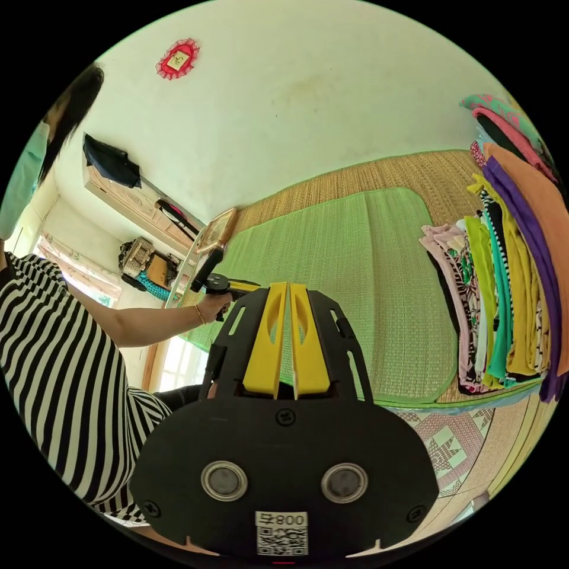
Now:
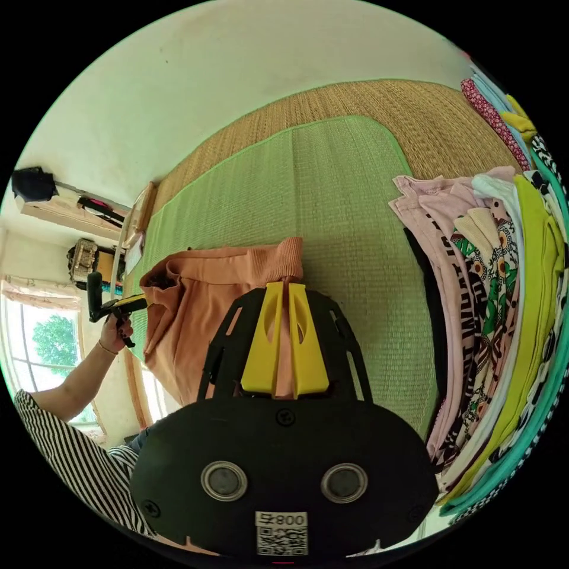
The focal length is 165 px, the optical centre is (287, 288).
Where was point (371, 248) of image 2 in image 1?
[411, 261]
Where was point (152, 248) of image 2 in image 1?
[236, 258]
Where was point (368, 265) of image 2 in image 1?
[411, 269]
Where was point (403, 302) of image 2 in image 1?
[429, 285]
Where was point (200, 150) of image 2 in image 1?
[287, 193]
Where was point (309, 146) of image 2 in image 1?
[375, 206]
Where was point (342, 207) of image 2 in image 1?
[396, 241]
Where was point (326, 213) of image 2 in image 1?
[388, 244]
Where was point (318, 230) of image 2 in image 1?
[384, 252]
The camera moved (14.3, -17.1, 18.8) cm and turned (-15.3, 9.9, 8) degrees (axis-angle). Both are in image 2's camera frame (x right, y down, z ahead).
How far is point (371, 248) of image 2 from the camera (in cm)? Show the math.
In image 1: (411, 261)
Lens distortion: too large to triangulate
Estimated depth ~ 21.9 cm
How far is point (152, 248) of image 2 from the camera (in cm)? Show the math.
In image 1: (236, 258)
Lens distortion: too large to triangulate
Estimated depth ~ 59.5 cm
